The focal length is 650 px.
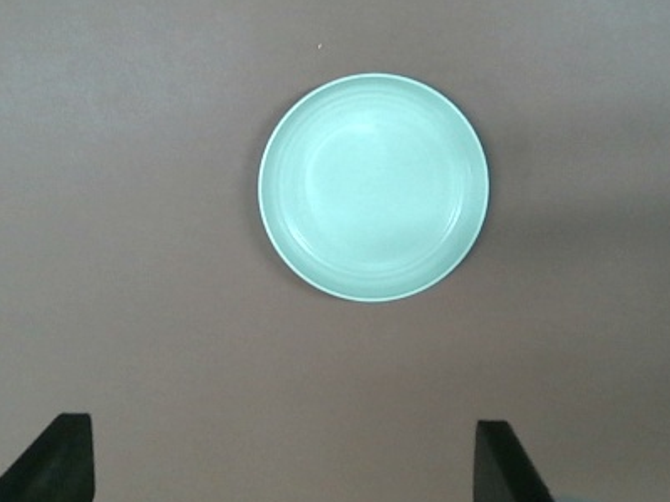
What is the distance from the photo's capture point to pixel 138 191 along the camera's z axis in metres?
0.536

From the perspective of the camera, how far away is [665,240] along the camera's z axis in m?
0.537

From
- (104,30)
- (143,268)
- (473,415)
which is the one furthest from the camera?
(473,415)

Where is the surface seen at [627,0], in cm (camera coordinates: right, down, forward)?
(22.7, -19.4, 49.4)

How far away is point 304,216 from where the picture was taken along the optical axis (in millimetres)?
535

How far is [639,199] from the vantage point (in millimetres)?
529

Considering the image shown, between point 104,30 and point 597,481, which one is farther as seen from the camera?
point 597,481

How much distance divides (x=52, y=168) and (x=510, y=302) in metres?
0.398

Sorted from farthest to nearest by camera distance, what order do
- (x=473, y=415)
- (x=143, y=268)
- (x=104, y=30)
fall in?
(x=473, y=415) → (x=143, y=268) → (x=104, y=30)

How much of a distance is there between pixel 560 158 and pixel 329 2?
223mm

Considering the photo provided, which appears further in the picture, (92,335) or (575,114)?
(92,335)

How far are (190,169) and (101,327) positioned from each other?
15.9 cm

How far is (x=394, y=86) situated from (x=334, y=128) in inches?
2.29

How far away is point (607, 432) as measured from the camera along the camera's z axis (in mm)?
575

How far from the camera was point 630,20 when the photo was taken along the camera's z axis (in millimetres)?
498

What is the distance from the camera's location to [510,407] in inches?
23.15

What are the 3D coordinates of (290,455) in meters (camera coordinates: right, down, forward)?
(-0.040, 0.181, 0.585)

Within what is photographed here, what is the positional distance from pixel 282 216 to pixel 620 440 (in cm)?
35.2

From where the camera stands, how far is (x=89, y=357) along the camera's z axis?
1.862 feet

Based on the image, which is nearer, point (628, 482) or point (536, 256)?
point (536, 256)

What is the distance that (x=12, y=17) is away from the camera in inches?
19.90

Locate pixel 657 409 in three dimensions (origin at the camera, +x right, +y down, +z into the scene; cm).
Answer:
(27.7, 13.6, 57.0)

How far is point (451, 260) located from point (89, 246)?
30.2cm
